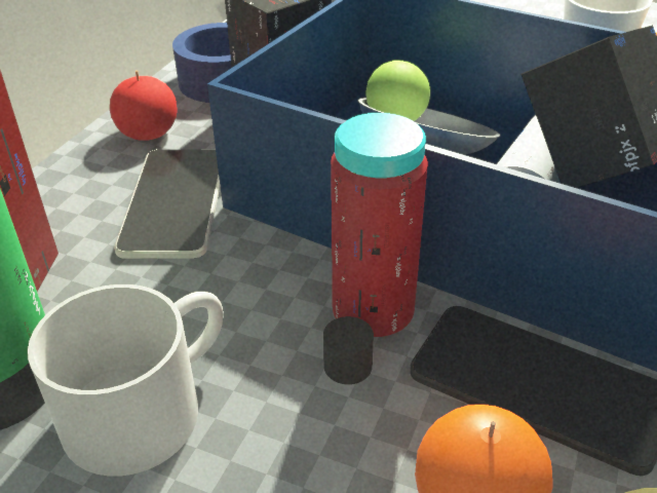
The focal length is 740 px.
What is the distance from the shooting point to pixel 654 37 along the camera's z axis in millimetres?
617

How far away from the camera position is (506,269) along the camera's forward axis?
524mm

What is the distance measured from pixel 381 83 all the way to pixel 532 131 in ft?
0.47

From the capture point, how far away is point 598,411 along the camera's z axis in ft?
1.54

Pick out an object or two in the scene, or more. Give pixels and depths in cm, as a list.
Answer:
- phone [544, 386]: 48.5 cm
- cylinder [348, 350]: 48.1 cm
- mug [117, 354]: 49.9 cm
- box [598, 107]: 51.6 cm

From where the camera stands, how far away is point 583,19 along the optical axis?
0.76 metres

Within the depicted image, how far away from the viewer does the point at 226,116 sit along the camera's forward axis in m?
0.59

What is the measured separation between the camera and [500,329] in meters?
0.53

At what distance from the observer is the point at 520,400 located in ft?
1.57

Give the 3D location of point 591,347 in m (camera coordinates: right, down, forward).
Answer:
(0.186, 0.071, 0.523)

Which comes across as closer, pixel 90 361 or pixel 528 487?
pixel 528 487

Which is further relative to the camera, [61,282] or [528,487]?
[61,282]

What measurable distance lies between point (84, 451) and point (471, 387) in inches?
9.60

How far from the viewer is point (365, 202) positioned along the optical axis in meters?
0.45

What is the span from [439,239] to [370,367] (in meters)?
0.11

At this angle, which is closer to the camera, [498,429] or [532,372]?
[498,429]

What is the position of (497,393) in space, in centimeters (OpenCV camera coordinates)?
(11.0, 9.6, 48.1)

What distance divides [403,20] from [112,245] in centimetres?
36.7
